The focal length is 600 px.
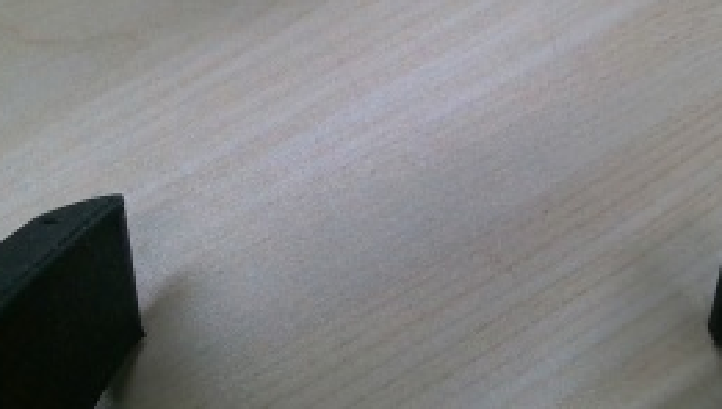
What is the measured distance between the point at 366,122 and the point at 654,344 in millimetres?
65

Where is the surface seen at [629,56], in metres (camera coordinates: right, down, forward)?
(0.057, -0.031, 0.125)

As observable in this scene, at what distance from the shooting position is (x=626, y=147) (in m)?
0.116

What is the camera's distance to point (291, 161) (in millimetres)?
117

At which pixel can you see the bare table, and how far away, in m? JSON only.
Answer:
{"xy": [377, 64], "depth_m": 0.125}

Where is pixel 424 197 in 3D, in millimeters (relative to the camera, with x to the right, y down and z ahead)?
(12, -1, 113)

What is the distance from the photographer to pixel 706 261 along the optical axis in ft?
0.348

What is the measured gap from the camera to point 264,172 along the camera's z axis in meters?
0.116

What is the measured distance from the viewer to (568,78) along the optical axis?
123 mm

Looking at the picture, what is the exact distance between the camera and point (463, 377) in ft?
0.326

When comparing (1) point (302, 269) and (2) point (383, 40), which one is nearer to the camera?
(1) point (302, 269)

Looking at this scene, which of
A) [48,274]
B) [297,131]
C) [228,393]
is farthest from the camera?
[297,131]

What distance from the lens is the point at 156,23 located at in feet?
0.432

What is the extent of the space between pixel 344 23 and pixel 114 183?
0.058 m

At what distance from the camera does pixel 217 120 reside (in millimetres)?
121

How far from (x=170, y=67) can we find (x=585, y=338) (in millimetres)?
97

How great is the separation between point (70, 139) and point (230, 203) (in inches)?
1.44

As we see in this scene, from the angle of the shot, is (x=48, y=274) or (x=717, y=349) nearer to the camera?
(x=48, y=274)
